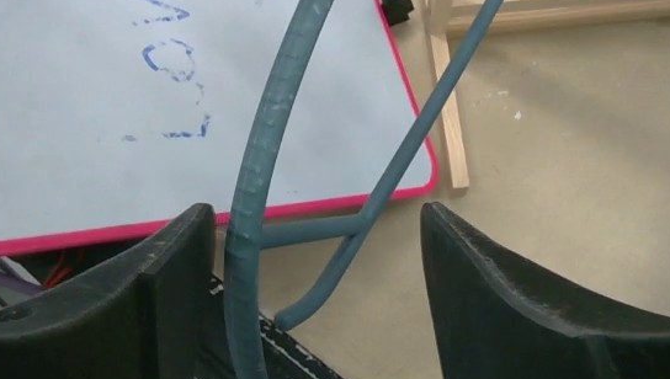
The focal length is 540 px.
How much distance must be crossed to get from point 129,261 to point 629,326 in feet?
0.272

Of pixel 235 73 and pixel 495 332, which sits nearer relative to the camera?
pixel 495 332

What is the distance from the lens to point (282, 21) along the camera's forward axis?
1.125 feet

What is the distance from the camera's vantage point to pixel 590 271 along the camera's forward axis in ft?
1.224

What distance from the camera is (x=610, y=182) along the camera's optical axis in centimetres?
38.9

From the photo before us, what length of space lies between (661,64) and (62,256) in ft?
1.554

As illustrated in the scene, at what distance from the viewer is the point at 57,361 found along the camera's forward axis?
62mm

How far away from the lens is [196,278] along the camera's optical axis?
0.129 meters

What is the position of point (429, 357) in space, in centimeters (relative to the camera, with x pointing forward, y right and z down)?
(36.6, 6.3, 11.2)

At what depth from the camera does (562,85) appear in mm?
412

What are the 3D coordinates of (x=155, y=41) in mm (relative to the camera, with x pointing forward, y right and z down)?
(284, -97, -81)

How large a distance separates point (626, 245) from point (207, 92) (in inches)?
11.79

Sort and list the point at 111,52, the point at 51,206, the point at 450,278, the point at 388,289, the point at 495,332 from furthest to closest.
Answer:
the point at 388,289 → the point at 111,52 → the point at 51,206 → the point at 450,278 → the point at 495,332

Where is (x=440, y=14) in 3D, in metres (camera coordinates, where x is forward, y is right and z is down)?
(0.385, 0.077, -0.128)

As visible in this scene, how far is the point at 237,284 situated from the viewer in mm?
140

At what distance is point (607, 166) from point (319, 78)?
22.1 centimetres

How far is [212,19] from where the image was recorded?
1.022 ft

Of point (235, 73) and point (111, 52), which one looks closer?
point (111, 52)

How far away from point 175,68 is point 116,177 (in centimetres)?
7.3

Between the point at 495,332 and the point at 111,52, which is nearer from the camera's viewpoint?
the point at 495,332

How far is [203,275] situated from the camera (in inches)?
5.35

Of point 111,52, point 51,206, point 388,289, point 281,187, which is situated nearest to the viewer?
point 51,206
